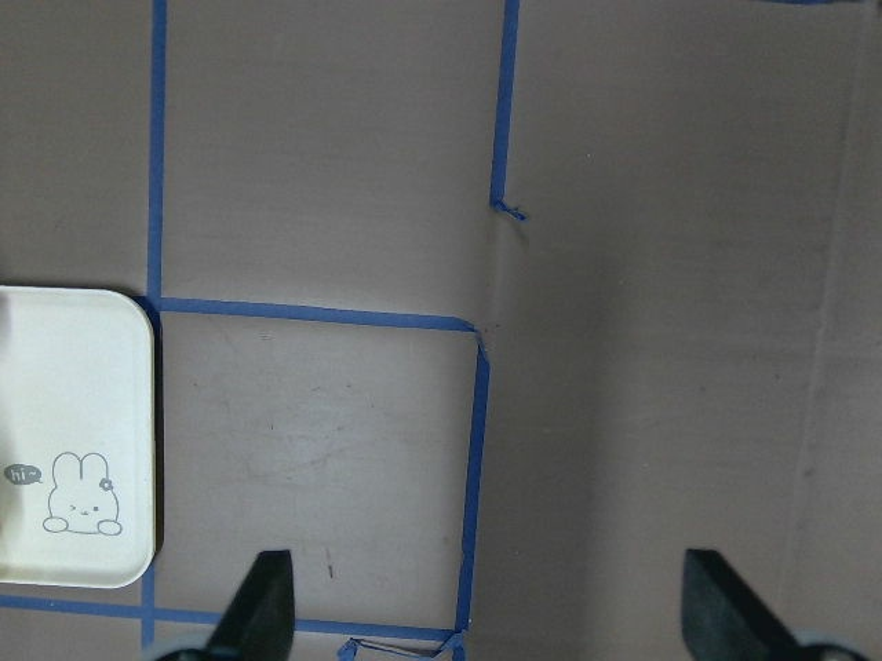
* **left or right from the jaws to the printed rabbit drawing at pixel (84,506):** left
* **the printed rabbit drawing at pixel (84,506) offset from fingertips along pointing direction (millimeters):** 307
